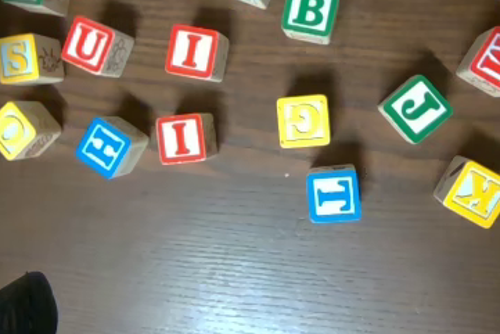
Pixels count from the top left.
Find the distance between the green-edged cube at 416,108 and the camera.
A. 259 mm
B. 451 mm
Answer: A
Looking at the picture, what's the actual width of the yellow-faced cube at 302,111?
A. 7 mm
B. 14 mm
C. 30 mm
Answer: C
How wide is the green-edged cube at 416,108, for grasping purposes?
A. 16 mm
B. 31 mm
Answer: B
